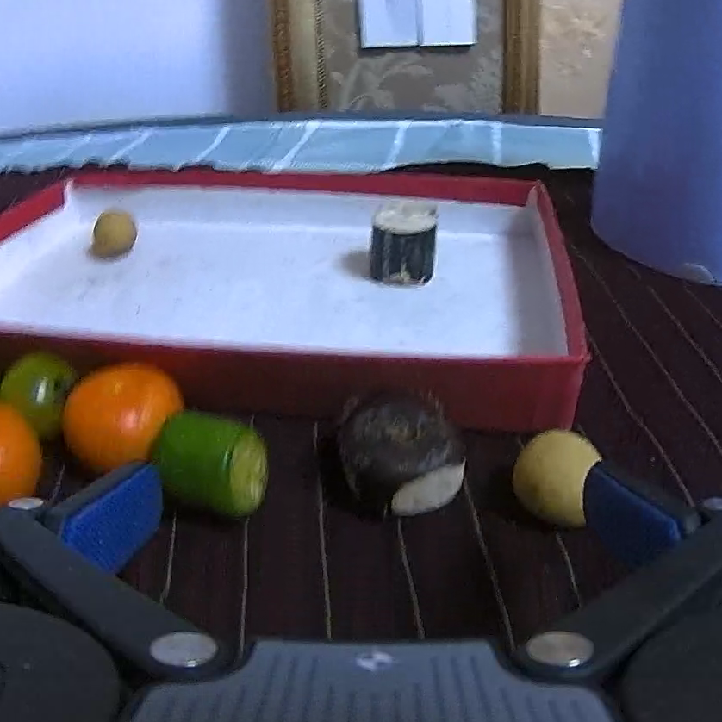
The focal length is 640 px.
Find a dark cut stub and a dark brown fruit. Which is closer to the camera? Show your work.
Dark cut stub: at (403, 245), depth ≈ 31.2 cm
Dark brown fruit: at (401, 452), depth ≈ 19.3 cm
Compare the depths: 19.3 < 31.2
Closer to the camera: dark brown fruit
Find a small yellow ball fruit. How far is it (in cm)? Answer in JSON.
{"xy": [113, 234], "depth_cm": 35.7}
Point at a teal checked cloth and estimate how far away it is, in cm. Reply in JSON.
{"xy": [238, 146], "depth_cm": 59.0}
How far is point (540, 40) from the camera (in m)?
0.982
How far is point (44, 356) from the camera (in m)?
0.230
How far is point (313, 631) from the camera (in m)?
0.158
